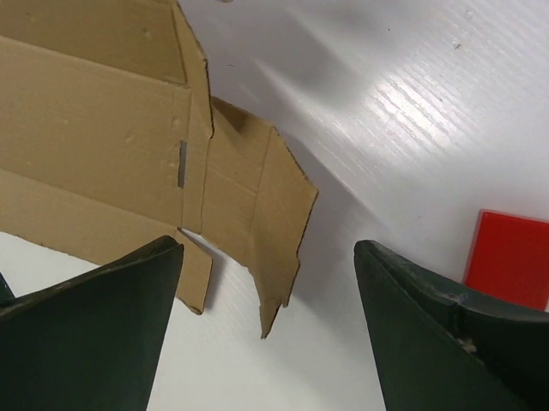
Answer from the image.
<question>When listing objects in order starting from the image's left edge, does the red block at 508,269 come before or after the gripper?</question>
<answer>after</answer>
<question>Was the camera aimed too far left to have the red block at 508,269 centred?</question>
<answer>yes</answer>
